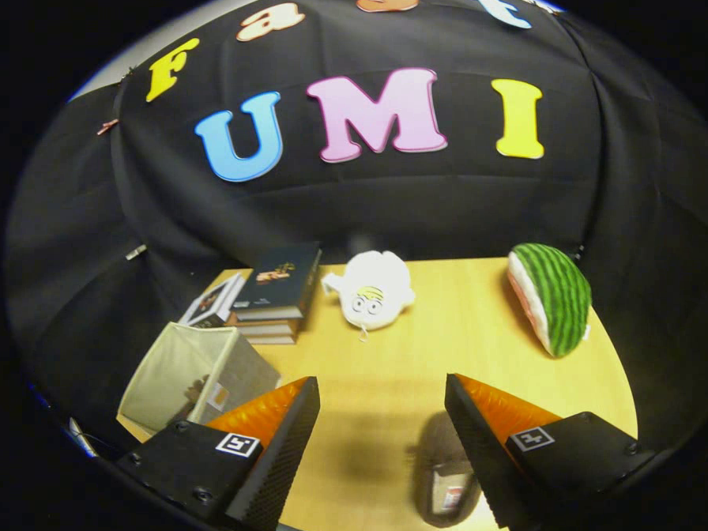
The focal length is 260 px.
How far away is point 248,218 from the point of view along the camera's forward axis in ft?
2.809

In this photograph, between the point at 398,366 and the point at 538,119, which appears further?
the point at 538,119

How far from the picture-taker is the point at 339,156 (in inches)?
27.31

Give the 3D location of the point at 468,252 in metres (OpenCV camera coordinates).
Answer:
(0.387, -0.054, 0.816)

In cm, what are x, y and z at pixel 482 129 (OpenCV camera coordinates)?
(34.6, -45.1, 57.1)

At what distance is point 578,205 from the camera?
2.082 ft

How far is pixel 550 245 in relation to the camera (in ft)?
2.465

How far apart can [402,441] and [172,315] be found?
116.5 centimetres

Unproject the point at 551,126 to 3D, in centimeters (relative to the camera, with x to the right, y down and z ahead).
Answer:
(57.7, -50.7, 49.8)

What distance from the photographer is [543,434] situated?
2.02 inches

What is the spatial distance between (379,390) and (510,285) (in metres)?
0.414

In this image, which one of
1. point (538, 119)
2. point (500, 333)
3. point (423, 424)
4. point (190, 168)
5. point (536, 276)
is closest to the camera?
point (423, 424)

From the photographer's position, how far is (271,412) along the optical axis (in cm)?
9.8

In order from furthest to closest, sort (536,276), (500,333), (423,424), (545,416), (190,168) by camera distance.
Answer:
1. (190,168)
2. (500,333)
3. (536,276)
4. (423,424)
5. (545,416)

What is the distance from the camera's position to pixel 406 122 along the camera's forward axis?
60.4 centimetres

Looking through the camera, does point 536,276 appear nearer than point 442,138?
Yes

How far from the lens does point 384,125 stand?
618 mm

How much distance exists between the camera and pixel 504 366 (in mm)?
364

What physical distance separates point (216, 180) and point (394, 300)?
76.3 centimetres

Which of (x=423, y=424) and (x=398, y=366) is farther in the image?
(x=398, y=366)

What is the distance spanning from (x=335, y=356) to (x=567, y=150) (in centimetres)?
95.1

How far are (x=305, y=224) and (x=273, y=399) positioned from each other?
0.778 m

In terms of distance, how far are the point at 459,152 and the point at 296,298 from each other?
617 mm
